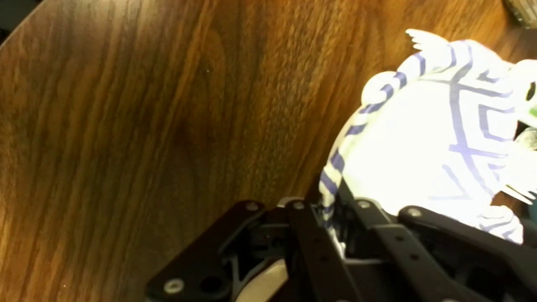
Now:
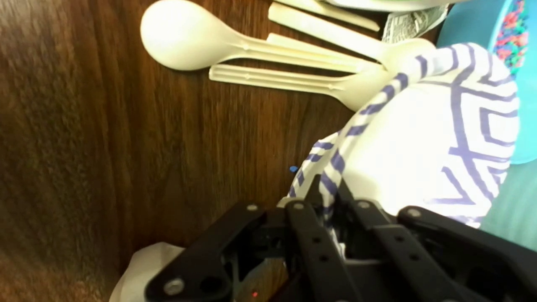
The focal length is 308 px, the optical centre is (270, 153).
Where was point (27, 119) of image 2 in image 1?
[265, 129]
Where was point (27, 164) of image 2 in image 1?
[246, 162]
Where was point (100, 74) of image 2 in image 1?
[324, 111]
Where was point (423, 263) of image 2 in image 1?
on the gripper
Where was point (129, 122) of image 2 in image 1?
[323, 152]
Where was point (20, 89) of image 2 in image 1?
[273, 105]
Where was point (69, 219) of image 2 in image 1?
hidden
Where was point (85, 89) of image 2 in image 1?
[310, 119]
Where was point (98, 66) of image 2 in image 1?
[326, 104]
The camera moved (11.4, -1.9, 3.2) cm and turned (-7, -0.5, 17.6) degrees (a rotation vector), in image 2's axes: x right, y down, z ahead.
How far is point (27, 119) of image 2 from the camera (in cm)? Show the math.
Match in image 1: (265, 129)
Lens distortion: small
Corrected for the turn = (265, 129) rotated by (7, 0.5, -17.6) degrees = (255, 93)
Shift in x = 255 - 27 = 228 px
Pixels from centre = 255 - 270 = -15 px
Depth = (focal length * move right - pixels from centre * move ahead) / shift = (308 * 11.4 - (-15) * 3.2) / 228 = (3511.2 - (-48)) / 228 = 3559.2 / 228 = 15.6 cm
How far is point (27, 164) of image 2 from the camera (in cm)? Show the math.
Match in image 1: (246, 162)
Lens distortion: small
Corrected for the turn = (246, 162) rotated by (7, 0.5, -17.6) degrees = (247, 131)
Shift in x = 247 - 27 = 220 px
Pixels from centre = 247 - 270 = -23 px
Depth = (focal length * move right - pixels from centre * move ahead) / shift = (308 * 11.4 - (-23) * 3.2) / 220 = (3511.2 - (-73.6)) / 220 = 3584.8 / 220 = 16.3 cm
